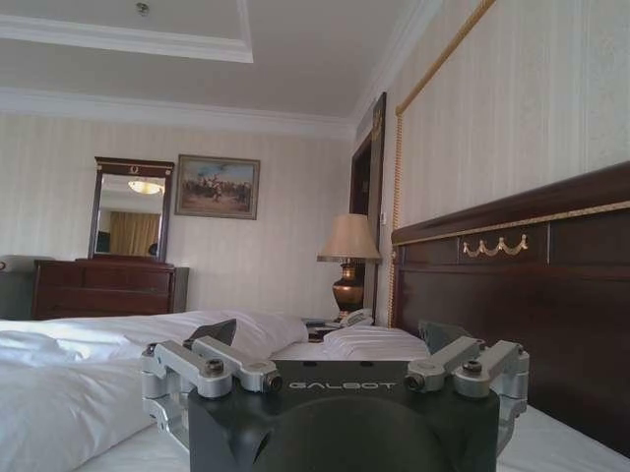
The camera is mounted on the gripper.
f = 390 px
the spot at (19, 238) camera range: 357.1 centimeters
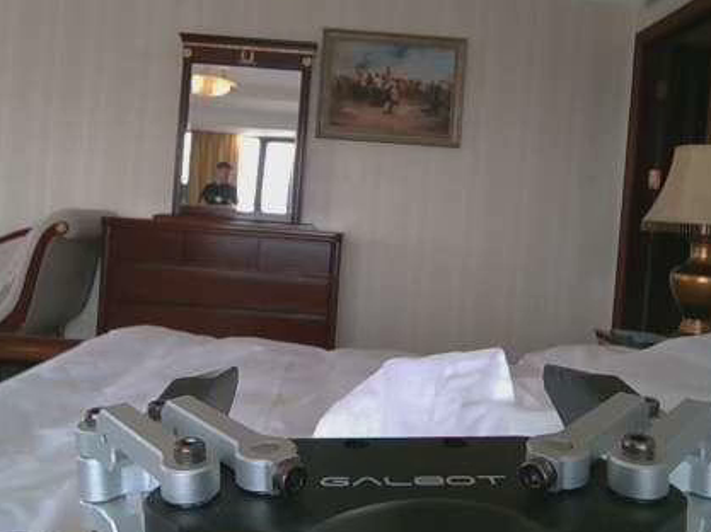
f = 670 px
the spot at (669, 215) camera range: 242.2 centimeters
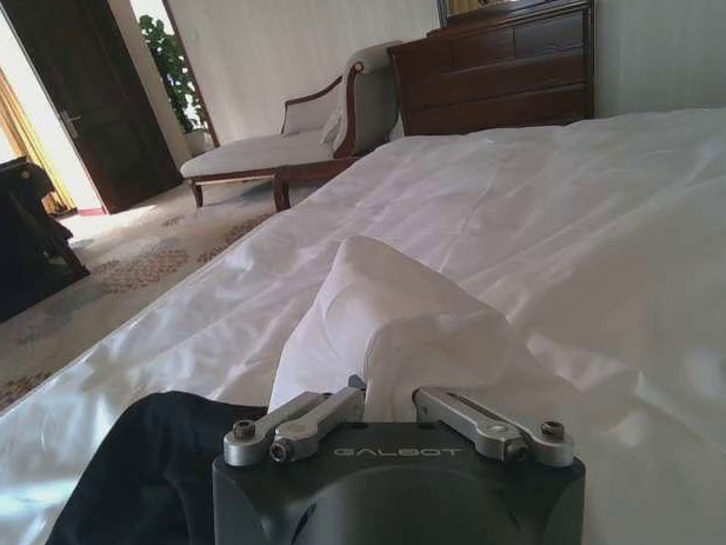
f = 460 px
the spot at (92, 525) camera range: 37.5 centimeters
